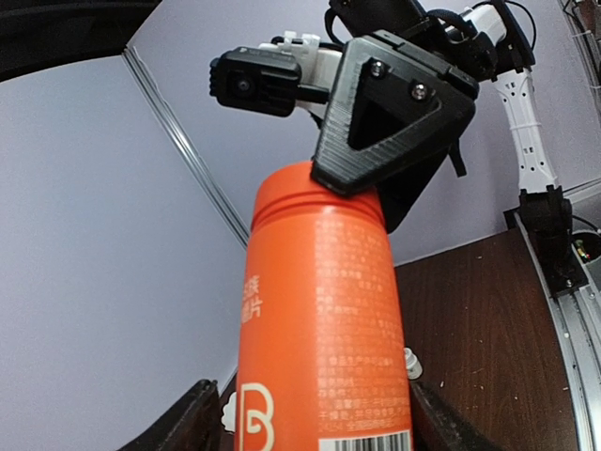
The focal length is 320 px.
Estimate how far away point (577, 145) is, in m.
0.51
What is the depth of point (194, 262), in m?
0.81
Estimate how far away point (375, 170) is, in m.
0.10
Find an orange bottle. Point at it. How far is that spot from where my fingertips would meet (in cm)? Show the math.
Where the fingertips would meet: pixel (312, 398), depth ≈ 9.3 cm
Orange bottle: pixel (324, 384), depth ≈ 6.9 cm
Ahead = object depth - fingertip depth = 6.9 - 9.3 = -2.4 cm
Right of the fingertips ≈ 0.2 cm
Down from the fingertips ≈ -1.8 cm
Total distance = sqrt(ahead^2 + right^2 + down^2) = sqrt((-2.4)^2 + 0.2^2 + (-1.8)^2) = 3.0 cm
